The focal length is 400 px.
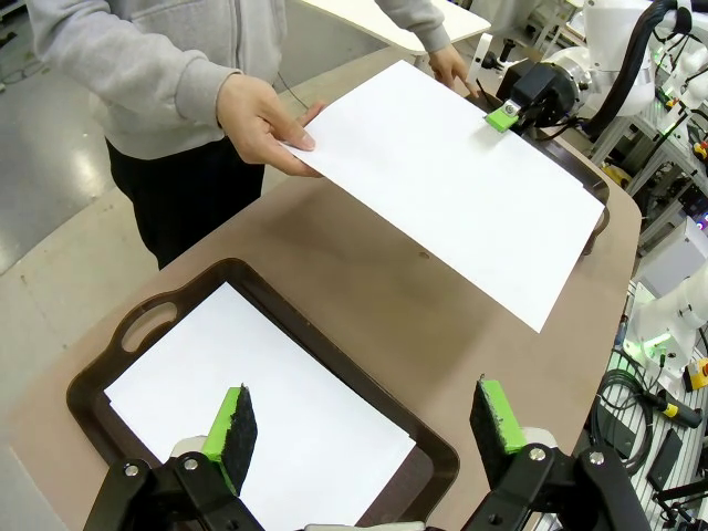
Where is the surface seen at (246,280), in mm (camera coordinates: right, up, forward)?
(-136, -14, 498)

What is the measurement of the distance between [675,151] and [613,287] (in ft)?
5.221

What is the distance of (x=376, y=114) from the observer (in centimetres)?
40.9

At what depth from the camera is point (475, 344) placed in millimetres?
532

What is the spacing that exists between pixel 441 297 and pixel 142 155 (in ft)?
1.704

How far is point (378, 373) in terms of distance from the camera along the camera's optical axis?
483 mm

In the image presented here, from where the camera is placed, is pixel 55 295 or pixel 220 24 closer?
pixel 220 24

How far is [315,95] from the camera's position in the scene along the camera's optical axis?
2.162 meters

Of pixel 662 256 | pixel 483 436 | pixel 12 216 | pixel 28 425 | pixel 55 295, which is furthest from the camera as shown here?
pixel 662 256

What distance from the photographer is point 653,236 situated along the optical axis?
1.919 metres

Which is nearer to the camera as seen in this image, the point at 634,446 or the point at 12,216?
the point at 634,446

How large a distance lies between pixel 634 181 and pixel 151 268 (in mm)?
2380

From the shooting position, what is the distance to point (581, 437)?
2.049 feet

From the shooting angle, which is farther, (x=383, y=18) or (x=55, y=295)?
(x=55, y=295)

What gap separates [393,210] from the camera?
1.182 feet

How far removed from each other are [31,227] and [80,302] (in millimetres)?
510

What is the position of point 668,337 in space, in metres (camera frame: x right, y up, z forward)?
(0.718, -0.156, 0.698)

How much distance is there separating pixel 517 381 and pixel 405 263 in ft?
0.769

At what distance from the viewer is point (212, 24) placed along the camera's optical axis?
0.433m

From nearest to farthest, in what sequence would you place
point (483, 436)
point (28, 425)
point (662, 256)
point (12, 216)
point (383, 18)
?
point (483, 436)
point (28, 425)
point (383, 18)
point (12, 216)
point (662, 256)

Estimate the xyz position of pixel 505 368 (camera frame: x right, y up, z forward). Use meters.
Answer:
(0.213, -0.139, 0.521)

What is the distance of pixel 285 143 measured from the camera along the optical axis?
376 millimetres

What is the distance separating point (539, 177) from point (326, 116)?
0.781 ft
